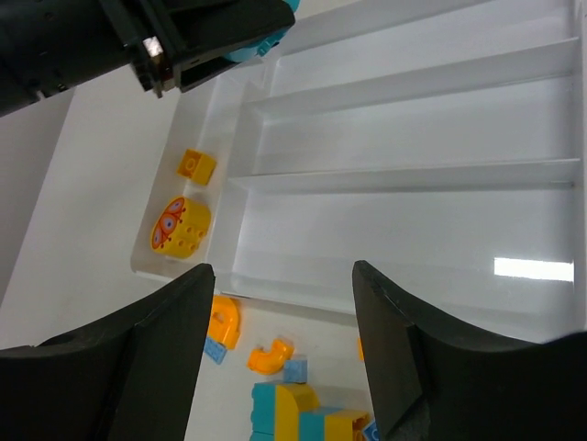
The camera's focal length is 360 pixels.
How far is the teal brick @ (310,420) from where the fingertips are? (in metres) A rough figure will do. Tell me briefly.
Around 0.14 m to the teal brick @ (310,420).

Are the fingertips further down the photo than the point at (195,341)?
No.

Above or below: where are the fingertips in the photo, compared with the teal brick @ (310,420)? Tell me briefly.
In the photo, the fingertips are above the teal brick @ (310,420).

